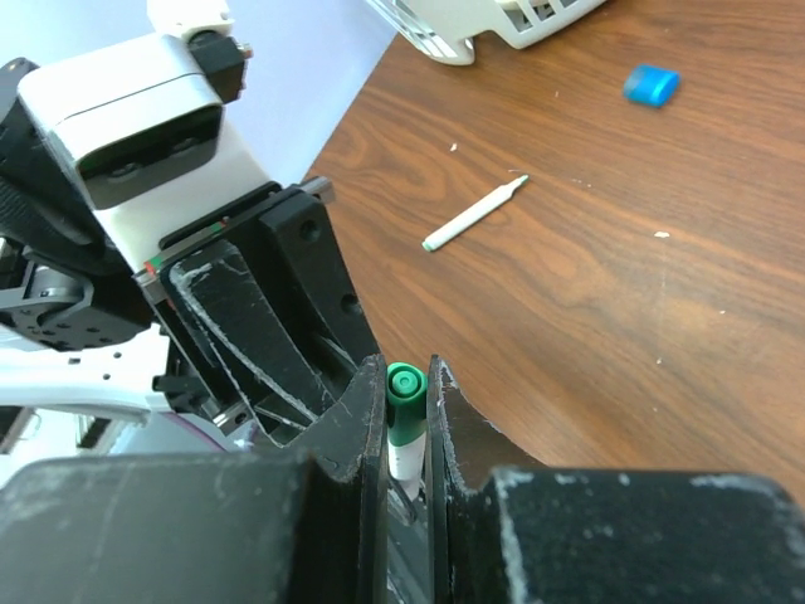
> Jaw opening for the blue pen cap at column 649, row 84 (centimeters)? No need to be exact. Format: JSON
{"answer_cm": 3}
